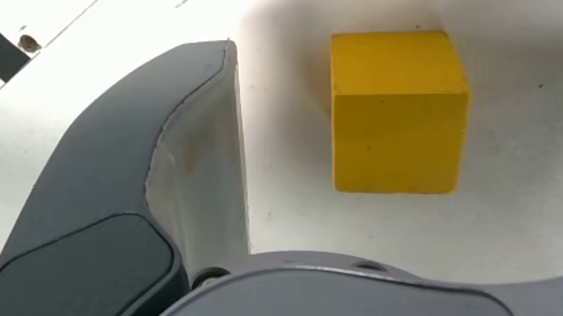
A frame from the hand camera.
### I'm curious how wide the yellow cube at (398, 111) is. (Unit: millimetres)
40mm

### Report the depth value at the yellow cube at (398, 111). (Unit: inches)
6in

